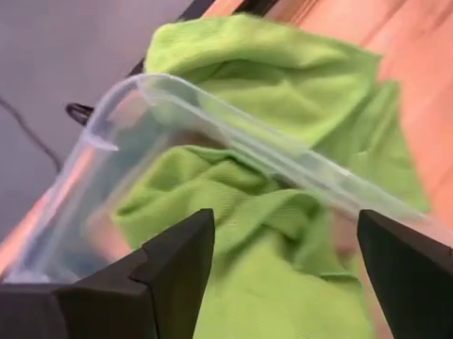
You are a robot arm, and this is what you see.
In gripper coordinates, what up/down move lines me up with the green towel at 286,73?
4.4 cm up

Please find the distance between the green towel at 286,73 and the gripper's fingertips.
roughly 20.9 cm

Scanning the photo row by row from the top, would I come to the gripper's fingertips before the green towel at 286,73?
no

